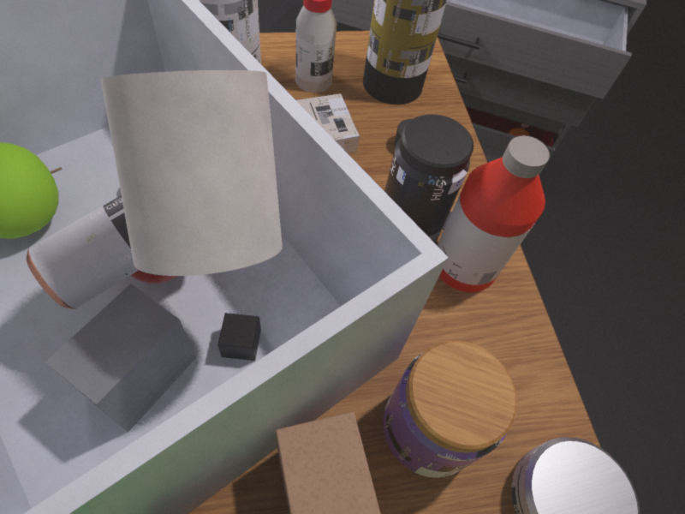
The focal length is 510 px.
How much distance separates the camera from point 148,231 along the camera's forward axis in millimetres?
275

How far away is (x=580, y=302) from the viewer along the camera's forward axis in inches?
61.98

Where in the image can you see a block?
[126,356]

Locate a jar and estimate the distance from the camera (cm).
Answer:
(429, 170), 39.9 cm

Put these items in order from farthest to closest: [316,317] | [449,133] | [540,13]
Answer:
[540,13] → [316,317] → [449,133]

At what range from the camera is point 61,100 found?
50.3 cm

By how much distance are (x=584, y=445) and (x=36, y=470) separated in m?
0.41

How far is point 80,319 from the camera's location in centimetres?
43.9

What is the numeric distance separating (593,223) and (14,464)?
1780mm

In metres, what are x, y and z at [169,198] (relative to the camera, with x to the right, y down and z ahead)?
(-0.090, -0.030, 0.265)

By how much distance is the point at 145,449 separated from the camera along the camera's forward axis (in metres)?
0.23

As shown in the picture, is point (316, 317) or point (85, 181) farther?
point (85, 181)

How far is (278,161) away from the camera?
0.42 meters

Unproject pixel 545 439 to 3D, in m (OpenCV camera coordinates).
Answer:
(0.169, 0.151, 0.423)

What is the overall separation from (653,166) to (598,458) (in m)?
1.88

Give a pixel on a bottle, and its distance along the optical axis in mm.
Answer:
(493, 215), 396 mm

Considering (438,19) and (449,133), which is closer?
(449,133)

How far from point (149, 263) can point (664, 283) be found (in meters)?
1.77

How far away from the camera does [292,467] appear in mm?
325

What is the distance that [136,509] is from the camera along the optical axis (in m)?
0.28
